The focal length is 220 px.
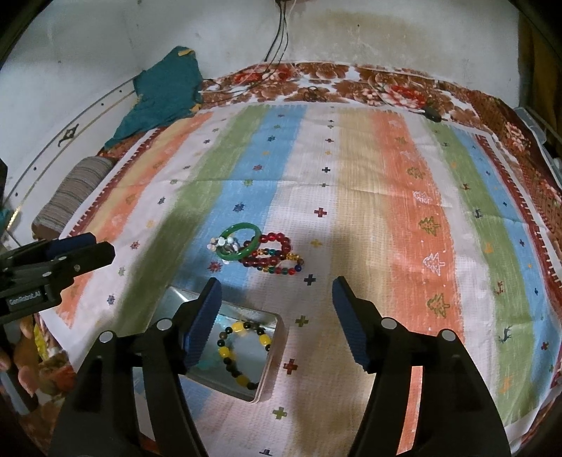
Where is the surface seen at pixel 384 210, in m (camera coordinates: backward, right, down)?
(-0.326, 0.171, -0.033)

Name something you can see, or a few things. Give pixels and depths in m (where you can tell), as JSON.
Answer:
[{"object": "green bangle", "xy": [240, 246]}, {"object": "floral blanket", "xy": [351, 77], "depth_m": 0.665}, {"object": "yellow-and-dark bracelet", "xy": [242, 351]}, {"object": "metal tin", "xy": [272, 354], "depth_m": 0.178}, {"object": "striped cloth", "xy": [351, 182], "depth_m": 0.372}]

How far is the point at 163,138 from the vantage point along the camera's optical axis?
0.625 meters

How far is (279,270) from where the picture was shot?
29.1 cm

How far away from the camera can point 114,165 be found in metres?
0.600

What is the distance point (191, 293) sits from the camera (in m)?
0.228

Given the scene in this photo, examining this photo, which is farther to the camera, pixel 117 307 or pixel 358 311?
pixel 117 307

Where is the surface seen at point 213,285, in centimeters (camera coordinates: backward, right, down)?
(-10.3, -3.4, 2.8)

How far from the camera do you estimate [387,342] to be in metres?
0.064

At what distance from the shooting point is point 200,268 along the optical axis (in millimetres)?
310

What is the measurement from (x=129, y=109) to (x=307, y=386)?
136.9 cm

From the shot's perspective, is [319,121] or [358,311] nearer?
[358,311]

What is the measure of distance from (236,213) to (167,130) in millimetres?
565

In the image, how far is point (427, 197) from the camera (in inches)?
13.04

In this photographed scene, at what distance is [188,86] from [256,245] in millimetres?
905

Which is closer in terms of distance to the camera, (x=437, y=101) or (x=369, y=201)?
(x=369, y=201)

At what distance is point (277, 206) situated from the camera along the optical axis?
36.0 cm

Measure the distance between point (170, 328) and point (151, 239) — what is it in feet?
1.133
